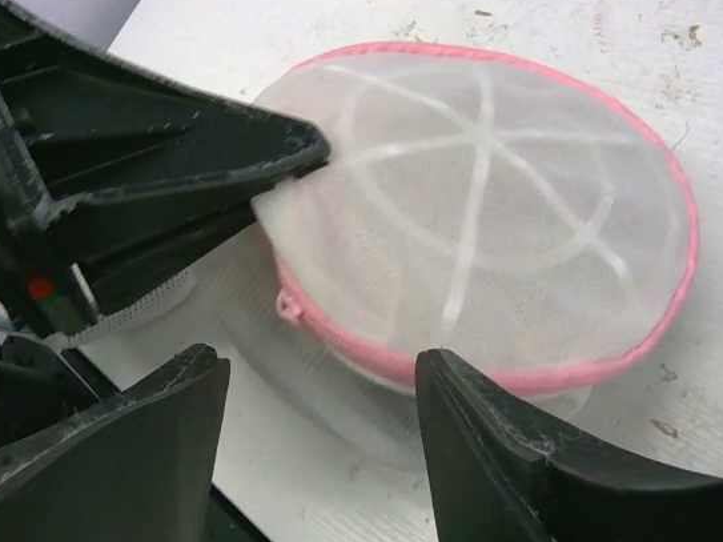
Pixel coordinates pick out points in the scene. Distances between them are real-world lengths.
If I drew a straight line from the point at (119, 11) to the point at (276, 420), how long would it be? About 515 millimetres
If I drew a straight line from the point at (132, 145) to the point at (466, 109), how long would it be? About 102 millimetres
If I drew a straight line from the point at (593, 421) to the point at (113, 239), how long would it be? About 224 millimetres
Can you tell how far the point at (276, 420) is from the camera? About 341 millimetres
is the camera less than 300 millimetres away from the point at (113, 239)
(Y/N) Y
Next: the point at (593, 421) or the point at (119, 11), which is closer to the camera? The point at (593, 421)
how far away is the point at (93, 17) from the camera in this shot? About 609 millimetres
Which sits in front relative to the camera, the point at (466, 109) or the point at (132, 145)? The point at (132, 145)
